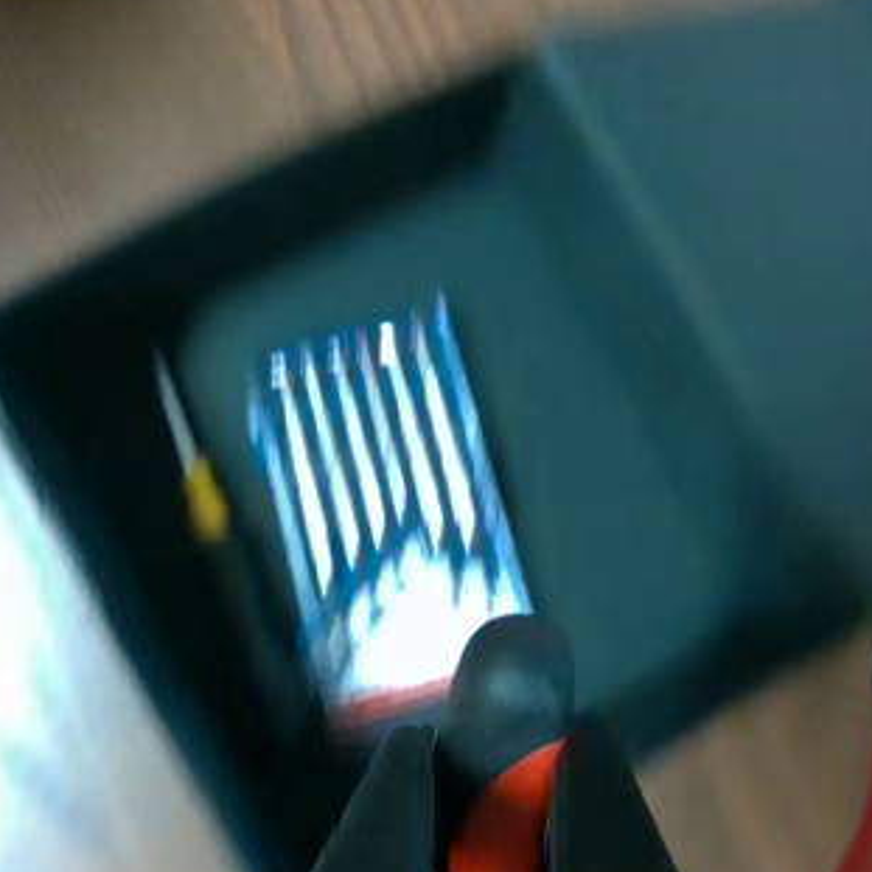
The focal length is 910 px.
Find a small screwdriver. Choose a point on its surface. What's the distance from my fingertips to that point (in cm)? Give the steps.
Where the fingertips would meet: at (430, 801), depth ≈ 9.5 cm
Small screwdriver: at (262, 637), depth ≈ 30.6 cm
Ahead = object depth − fingertip depth = 30.6 − 9.5 = 21.1 cm
Right of the fingertips ≈ -5.7 cm
Down from the fingertips ≈ 2.3 cm
Distance = √(ahead² + right² + down²) = √(21.1² + (-5.7)² + 2.3²) = 22.0 cm
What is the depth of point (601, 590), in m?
0.326
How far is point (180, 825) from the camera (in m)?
0.301
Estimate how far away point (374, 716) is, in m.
0.306
